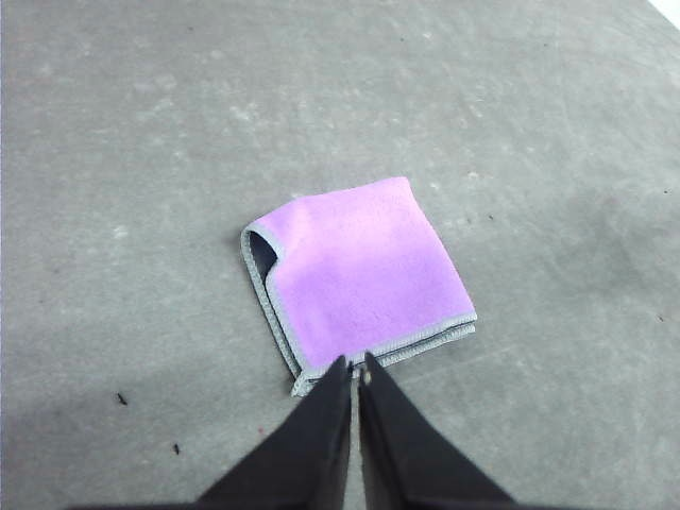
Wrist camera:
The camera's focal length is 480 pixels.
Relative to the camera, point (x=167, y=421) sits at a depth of 10.1 inches.
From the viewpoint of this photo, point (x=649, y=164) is 22.1 inches away.
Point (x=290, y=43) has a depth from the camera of 18.6 inches.
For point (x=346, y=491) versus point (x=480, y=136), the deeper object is point (x=480, y=136).
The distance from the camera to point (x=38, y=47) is 14.6 inches.
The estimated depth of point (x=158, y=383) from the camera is 10.5 inches.
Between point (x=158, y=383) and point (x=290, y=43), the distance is 13.7 inches.
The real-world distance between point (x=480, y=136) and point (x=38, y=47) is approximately 15.3 inches.
